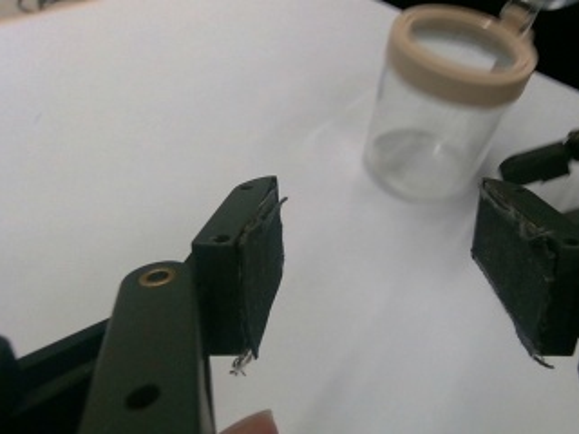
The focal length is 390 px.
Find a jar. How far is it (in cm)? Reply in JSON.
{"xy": [484, 49], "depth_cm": 22.9}
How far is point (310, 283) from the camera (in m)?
0.208
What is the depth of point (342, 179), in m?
0.262
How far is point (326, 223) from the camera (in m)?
0.236
